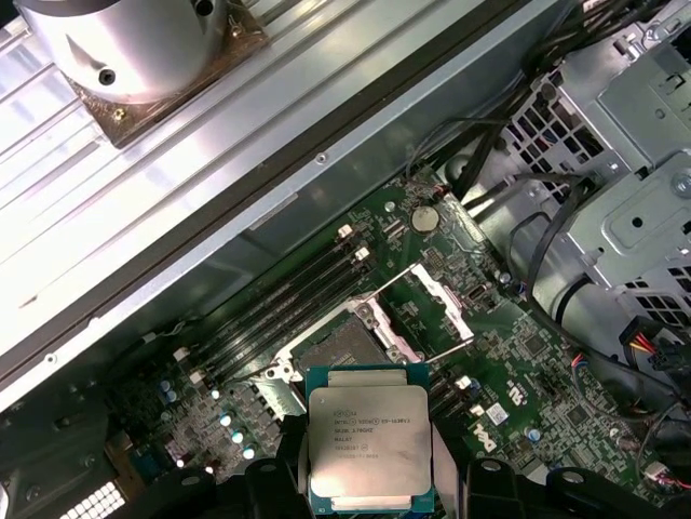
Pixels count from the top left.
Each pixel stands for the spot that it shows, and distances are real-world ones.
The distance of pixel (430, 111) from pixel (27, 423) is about 26 cm.
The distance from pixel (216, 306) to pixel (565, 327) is 27 cm.
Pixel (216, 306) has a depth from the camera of 32 cm.
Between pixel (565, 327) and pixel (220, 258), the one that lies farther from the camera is pixel (565, 327).
